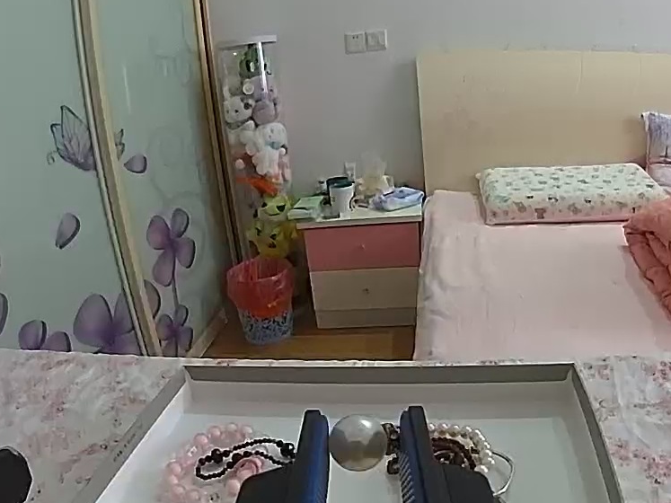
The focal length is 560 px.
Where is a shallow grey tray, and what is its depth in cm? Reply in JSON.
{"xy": [600, 450], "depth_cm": 31.3}
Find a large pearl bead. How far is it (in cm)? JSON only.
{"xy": [359, 443], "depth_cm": 11.9}
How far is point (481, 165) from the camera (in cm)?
214.6
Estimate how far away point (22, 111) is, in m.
1.160
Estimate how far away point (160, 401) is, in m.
0.416
